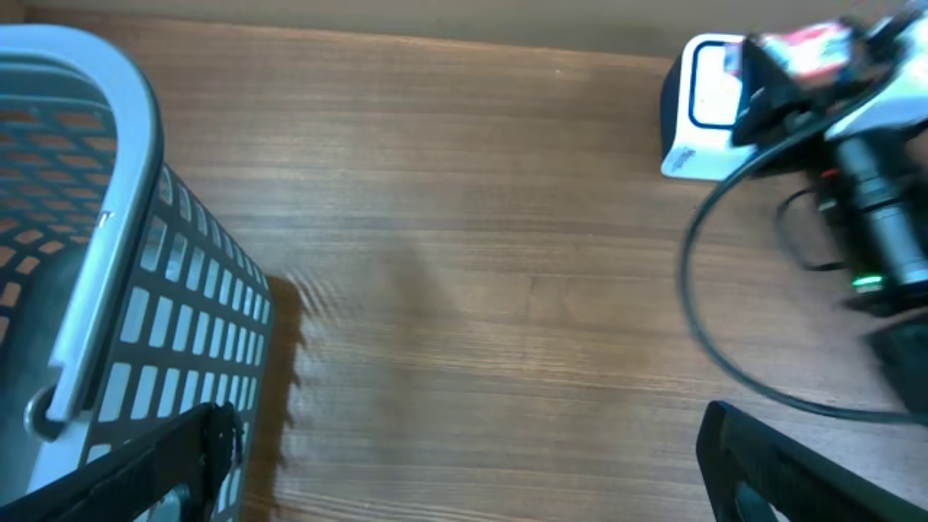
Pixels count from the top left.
I need to move sideways to line up with the grey-blue basket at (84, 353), and the move is 14.5cm left.
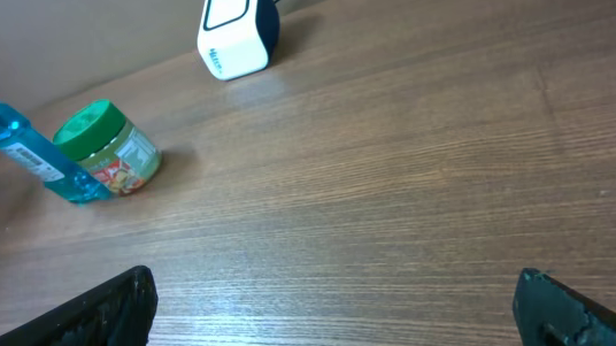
I need to move sideways to line up with the small bottle at (2, 131), and the move is 32.4cm left.
